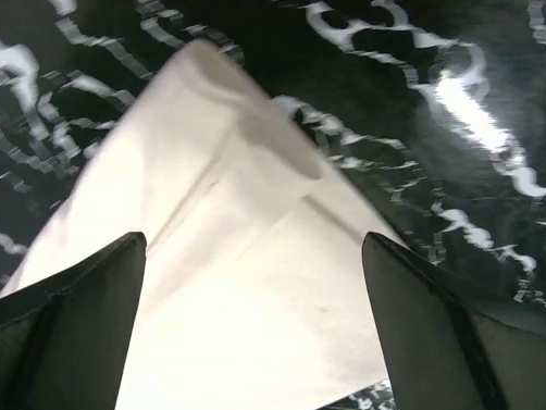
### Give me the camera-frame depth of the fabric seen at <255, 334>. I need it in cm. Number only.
27.3

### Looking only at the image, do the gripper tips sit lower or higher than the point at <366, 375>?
higher

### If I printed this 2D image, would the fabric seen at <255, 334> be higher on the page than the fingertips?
no

